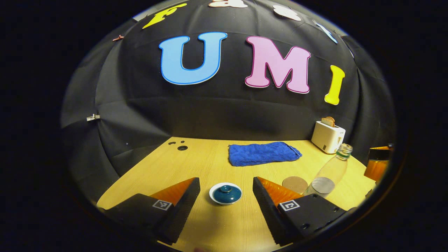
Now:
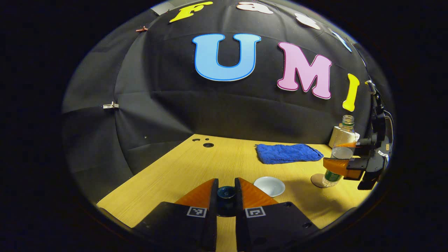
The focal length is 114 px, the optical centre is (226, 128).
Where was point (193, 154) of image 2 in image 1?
[166, 158]
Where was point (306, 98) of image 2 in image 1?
[279, 94]
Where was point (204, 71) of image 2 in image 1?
[170, 76]
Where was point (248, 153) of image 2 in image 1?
[220, 155]
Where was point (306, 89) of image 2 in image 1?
[279, 85]
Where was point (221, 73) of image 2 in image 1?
[185, 77]
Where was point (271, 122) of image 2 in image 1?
[243, 122]
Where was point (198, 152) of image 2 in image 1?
[171, 155]
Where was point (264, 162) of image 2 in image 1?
[233, 164]
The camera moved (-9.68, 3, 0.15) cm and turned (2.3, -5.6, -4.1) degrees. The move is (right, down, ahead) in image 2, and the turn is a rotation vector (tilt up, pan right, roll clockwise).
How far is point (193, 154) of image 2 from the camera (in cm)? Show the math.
In image 1: (166, 158)
Lens distortion: too large to triangulate
Depth ≈ 48.3 cm
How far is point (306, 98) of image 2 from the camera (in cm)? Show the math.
In image 1: (279, 94)
Lens distortion: too large to triangulate
Depth ≈ 47.7 cm
